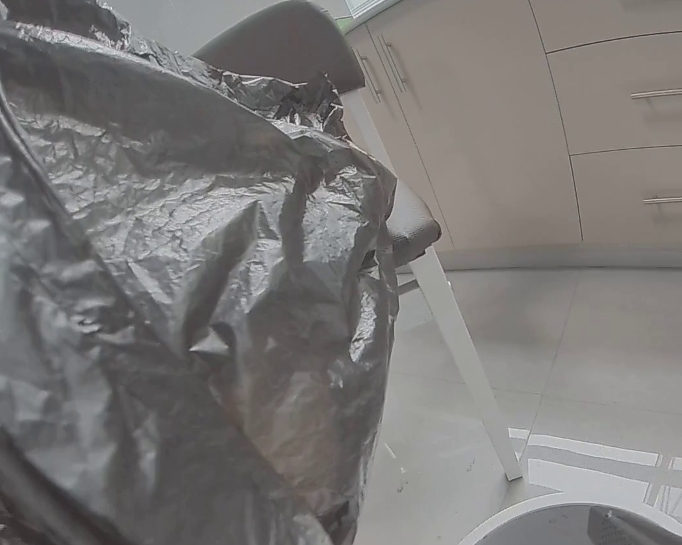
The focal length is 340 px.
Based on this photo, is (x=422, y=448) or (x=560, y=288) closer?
(x=422, y=448)

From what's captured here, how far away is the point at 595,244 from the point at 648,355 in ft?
1.146

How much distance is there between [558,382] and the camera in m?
0.527

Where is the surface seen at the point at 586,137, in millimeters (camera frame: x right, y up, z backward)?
(488, 312, -578)

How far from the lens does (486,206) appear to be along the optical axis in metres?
0.837

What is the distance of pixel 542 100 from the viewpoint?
0.604 m

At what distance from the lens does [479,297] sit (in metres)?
0.904

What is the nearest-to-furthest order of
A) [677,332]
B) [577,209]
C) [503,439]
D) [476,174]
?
[503,439] < [677,332] < [577,209] < [476,174]

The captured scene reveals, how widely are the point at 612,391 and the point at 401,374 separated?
486 millimetres

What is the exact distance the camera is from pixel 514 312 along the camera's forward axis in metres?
0.774

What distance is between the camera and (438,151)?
0.843 m

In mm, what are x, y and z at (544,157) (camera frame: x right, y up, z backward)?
(439, 282, -666)

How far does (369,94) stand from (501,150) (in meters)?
0.377

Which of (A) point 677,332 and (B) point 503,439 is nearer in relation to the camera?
(B) point 503,439

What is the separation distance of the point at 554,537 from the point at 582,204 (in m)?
0.718

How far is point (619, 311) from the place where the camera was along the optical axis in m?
0.582

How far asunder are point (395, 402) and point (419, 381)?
0.076m

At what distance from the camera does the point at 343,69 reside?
0.539m

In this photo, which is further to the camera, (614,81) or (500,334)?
(500,334)

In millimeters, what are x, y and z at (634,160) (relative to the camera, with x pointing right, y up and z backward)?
(578, 269, -523)

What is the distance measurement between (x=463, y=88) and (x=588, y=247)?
1.661 feet

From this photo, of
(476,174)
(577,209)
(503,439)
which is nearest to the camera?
(503,439)

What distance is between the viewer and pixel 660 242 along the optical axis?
553mm
